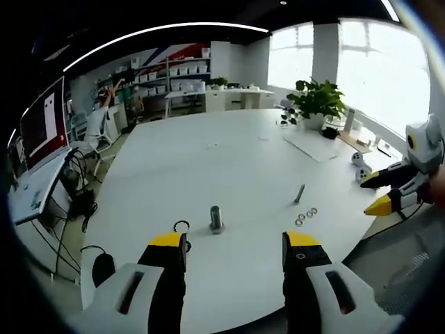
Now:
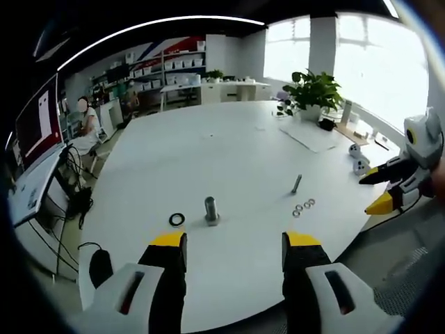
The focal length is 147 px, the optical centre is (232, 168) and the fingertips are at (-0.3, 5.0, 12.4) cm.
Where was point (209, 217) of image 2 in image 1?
[214, 225]
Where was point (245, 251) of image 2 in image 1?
[248, 259]
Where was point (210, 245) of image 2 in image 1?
[214, 252]
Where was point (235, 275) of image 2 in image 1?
[238, 281]
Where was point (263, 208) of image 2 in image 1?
[267, 217]
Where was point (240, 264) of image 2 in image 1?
[243, 270]
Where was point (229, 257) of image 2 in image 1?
[233, 264]
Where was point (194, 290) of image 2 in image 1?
[197, 295]
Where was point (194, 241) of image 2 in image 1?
[198, 248]
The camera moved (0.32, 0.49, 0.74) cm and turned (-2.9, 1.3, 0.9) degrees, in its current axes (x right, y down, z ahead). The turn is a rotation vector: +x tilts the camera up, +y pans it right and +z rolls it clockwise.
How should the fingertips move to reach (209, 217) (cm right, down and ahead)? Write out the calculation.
In image 1: (214, 225)
Lens distortion: small
Corrected for the turn = (214, 225) rotated by (2.9, -1.3, -0.9) degrees = (212, 217)
Parallax in x = 212 - 209 = 3 px, too small to triangulate
Depth ≈ 27.2 cm
Right of the camera ≈ -4.4 cm
Down from the camera ≈ 9.4 cm
Offset = (right, down, depth) - fingertips = (-4.4, 9.4, 27.2) - (-0.3, 5.0, 12.4) = (-4.1, 4.4, 14.8) cm
Between the fingers? no
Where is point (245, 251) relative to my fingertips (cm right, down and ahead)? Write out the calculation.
In image 1: (248, 259)
Lens distortion: too large to triangulate
Depth ≈ 23.9 cm
Right of the camera ≈ 2.5 cm
Down from the camera ≈ 15.1 cm
Offset = (right, down, depth) - fingertips = (2.5, 15.1, 23.9) - (-0.3, 5.0, 12.4) = (2.8, 10.1, 11.5) cm
Between the fingers? no
